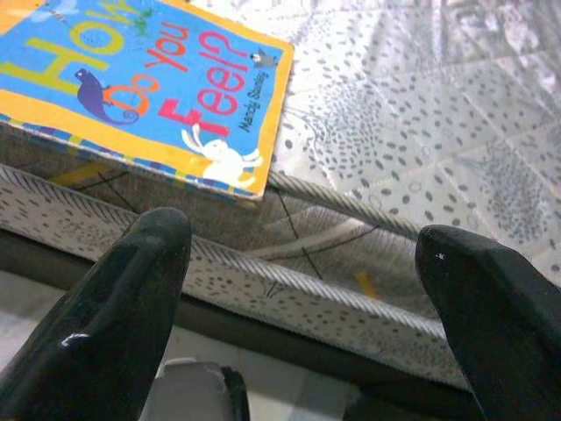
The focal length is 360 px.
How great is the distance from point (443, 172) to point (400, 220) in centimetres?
7.0

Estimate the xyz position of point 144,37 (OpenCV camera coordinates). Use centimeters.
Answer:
(-9.7, -12.1, 24.5)

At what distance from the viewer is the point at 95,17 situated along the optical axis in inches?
9.38

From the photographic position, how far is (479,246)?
0.258 ft

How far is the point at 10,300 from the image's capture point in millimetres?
492

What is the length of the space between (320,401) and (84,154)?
51.4cm

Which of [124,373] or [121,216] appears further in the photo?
[121,216]

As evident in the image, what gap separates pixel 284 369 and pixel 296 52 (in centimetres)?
45.9

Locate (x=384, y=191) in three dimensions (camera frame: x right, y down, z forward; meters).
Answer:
(0.072, -0.014, 0.254)

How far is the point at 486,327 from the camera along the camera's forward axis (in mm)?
71

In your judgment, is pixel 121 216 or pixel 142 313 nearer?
pixel 142 313

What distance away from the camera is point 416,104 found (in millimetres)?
316

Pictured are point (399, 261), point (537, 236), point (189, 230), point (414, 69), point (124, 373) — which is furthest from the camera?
point (414, 69)

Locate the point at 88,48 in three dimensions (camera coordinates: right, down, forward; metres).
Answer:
(-0.123, -0.103, 0.223)

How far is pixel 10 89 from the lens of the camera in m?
0.190

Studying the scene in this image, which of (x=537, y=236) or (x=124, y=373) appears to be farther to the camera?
(x=537, y=236)

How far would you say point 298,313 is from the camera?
32.9cm

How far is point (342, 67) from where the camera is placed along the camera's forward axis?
1.026 feet

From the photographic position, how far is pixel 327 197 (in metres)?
0.238

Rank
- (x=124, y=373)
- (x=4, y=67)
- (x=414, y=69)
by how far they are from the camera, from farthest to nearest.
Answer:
(x=414, y=69) > (x=4, y=67) > (x=124, y=373)

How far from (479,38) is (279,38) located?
0.869ft

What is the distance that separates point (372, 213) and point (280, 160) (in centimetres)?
7.2

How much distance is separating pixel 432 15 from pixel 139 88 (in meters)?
0.363
